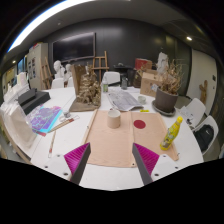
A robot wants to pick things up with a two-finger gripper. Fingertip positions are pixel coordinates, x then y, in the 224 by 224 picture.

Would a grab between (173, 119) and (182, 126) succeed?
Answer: Yes

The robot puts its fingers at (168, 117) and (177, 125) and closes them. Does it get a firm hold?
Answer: No

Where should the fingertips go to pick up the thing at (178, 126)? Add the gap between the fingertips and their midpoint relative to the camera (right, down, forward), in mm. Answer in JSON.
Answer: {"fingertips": [[173, 121], [182, 126]], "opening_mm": 59, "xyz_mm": [309, 59, 320]}

